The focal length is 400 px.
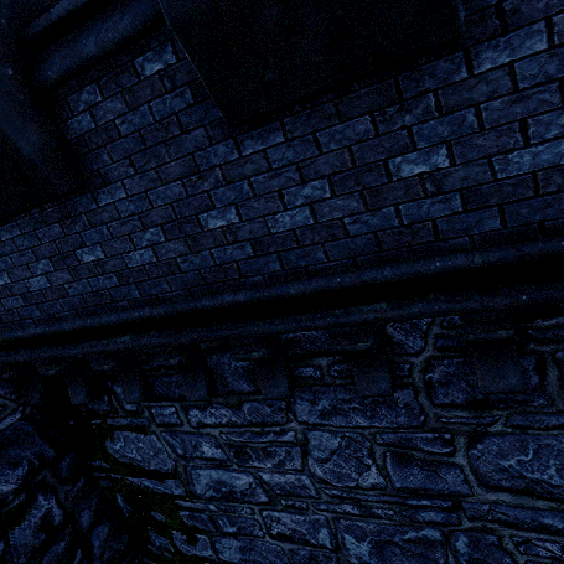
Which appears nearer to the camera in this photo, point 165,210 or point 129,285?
point 165,210

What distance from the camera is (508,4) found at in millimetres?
1867

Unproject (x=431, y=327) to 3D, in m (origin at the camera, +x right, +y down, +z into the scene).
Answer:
(1.25, 0.36, 3.41)

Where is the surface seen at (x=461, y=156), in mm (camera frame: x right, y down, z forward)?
(1050, -743, 2269)

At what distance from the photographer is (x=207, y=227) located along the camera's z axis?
10.2ft

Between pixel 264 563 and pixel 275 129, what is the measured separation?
19.4ft

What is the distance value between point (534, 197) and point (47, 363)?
5323 mm

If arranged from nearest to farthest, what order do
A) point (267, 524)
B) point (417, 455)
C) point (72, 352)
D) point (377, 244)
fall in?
point (377, 244)
point (417, 455)
point (72, 352)
point (267, 524)

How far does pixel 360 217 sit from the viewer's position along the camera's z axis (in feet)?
8.69

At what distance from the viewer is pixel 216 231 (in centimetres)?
310

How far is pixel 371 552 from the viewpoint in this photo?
502 centimetres

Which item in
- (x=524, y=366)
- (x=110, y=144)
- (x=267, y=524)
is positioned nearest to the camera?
(x=110, y=144)

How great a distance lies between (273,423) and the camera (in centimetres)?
462

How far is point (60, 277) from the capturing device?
400cm

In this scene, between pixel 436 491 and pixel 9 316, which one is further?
pixel 9 316

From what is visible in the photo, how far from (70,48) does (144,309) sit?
2.23 m

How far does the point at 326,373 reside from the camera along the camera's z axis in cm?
403

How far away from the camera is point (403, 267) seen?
2664 millimetres

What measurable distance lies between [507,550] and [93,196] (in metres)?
5.18

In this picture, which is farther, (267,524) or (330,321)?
(267,524)

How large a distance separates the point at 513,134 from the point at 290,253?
1.58 m

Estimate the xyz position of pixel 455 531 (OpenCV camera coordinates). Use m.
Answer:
(1.76, 2.48, 4.38)

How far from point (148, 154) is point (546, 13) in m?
2.63
